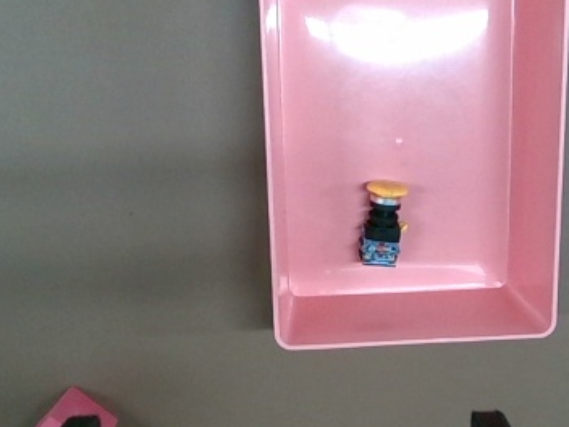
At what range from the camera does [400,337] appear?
540 mm

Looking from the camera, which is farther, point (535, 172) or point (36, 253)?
point (36, 253)

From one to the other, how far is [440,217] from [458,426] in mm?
229

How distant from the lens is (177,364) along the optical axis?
649 millimetres

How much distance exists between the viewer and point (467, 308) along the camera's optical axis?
1.910ft

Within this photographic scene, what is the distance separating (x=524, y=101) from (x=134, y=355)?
45.3 cm

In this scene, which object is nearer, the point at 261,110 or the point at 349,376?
the point at 261,110

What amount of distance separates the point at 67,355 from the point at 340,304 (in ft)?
0.92

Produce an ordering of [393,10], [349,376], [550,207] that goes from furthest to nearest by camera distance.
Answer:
[349,376] > [393,10] > [550,207]

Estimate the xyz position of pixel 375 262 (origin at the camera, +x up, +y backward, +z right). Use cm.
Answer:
(-4.6, -58.9, 8.7)

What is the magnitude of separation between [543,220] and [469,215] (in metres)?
0.09

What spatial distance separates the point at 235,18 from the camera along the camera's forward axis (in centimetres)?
57.0

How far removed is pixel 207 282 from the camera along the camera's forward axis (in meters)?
0.63

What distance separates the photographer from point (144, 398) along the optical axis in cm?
65.8

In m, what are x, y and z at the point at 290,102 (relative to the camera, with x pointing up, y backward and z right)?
(0.104, -0.585, 0.006)

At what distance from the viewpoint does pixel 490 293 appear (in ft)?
2.00

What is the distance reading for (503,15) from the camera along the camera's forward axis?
560mm
